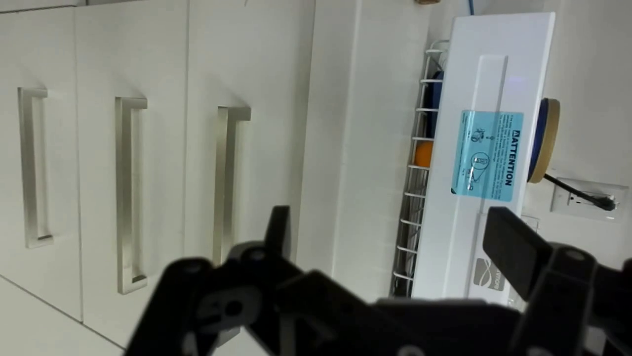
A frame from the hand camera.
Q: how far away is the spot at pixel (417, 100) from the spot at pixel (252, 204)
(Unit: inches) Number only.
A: 10
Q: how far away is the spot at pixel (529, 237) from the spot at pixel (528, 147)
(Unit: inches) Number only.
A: 12
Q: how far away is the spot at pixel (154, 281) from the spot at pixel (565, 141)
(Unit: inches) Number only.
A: 30
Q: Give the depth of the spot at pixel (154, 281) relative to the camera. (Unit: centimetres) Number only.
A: 45
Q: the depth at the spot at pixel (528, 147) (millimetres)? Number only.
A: 379
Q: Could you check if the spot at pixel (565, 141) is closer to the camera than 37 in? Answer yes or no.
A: Yes.
